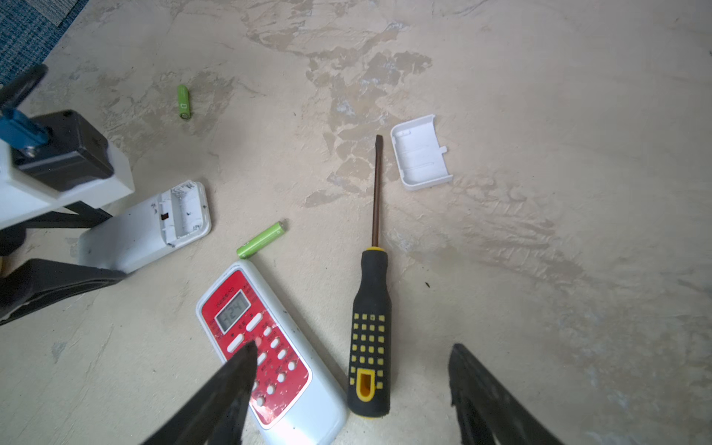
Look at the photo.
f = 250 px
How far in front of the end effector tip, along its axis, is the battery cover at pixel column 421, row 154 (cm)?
14.2 cm.
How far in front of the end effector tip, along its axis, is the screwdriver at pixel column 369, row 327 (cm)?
4.8 cm.
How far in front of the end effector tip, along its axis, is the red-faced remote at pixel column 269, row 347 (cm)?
5.6 cm.
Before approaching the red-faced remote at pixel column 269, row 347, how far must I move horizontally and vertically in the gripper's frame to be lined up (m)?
0.055 m left; 0.064 m down.
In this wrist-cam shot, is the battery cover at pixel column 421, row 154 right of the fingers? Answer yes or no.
Yes.
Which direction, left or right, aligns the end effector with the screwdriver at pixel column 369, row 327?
Right.
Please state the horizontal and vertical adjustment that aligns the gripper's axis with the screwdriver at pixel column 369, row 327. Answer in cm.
1.2 cm right; 3.7 cm down.
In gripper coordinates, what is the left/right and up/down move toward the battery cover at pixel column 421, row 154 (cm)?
5.9 cm right; 3.9 cm up.
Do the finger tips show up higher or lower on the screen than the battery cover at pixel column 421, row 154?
Lower.
